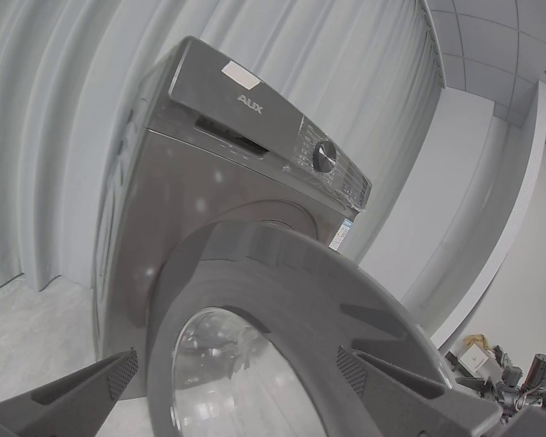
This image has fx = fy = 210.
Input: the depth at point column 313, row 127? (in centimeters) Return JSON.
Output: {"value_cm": 36.8}
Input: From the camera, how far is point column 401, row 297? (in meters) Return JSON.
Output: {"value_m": 2.308}
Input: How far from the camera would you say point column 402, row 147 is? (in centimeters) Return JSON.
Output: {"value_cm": 197.4}
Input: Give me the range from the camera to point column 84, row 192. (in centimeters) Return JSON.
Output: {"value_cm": 54.3}
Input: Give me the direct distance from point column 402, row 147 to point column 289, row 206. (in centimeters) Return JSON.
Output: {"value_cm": 211.7}
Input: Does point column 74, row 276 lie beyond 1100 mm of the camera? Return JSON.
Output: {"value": false}
